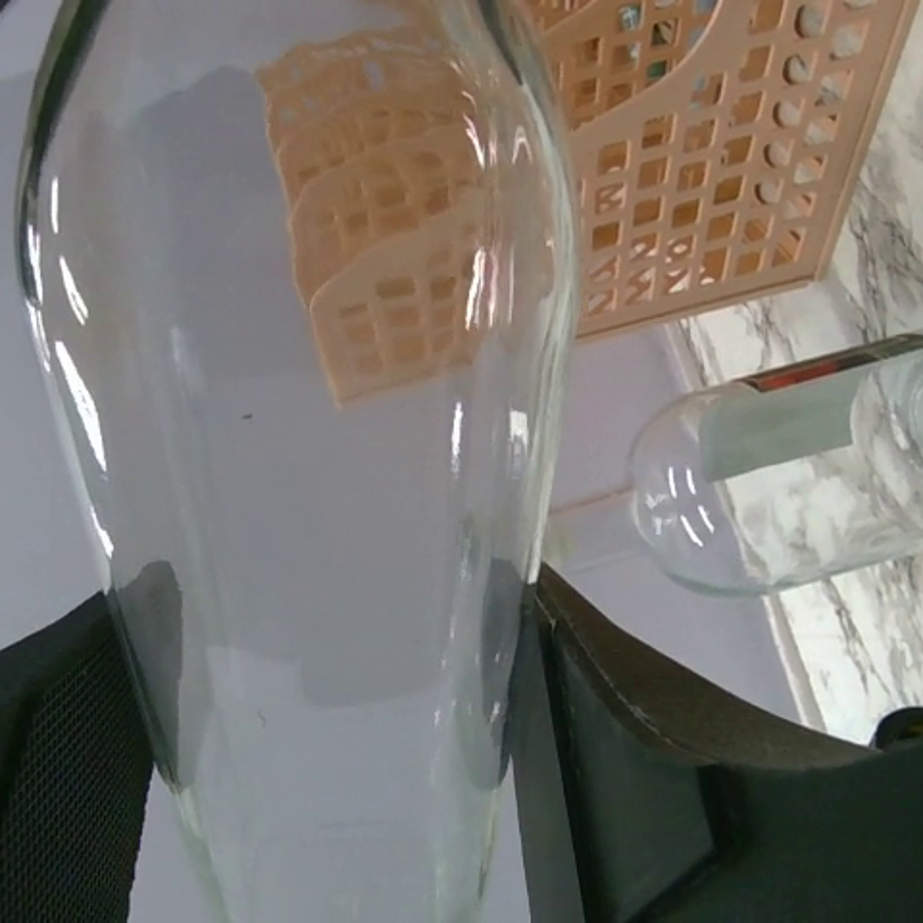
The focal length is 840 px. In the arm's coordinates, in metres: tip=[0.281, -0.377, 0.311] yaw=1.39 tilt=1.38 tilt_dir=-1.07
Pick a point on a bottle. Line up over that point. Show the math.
Bottle: at (891, 447)
Where the gripper would land: right of the image
Error right in the image ≈ 0.019 m (as if seen from straight overhead; perspective puts the point's pixel left of the landing spot)
Error up in the image ≈ -0.192 m
Image right, in the arm's axes = (cos(yaw), sin(yaw)) = (cos(1.39), sin(1.39)) = (0.180, 0.984)
Image up, in the arm's axes = (-sin(yaw), cos(yaw)) = (-0.984, 0.180)
Move = error right * image right + error up * image up = 0.019 * (0.180, 0.984) + (-0.192) * (-0.984, 0.180) = (0.192, -0.016) m
Target = tip + move = (0.281, -0.377) + (0.192, -0.016) = (0.473, -0.393) m
Distance to move = sqrt(0.192^2 + (-0.016)^2) = 0.193 m
Lined up to begin with (within 0.02 m)? 0.193 >= 0.02, so no
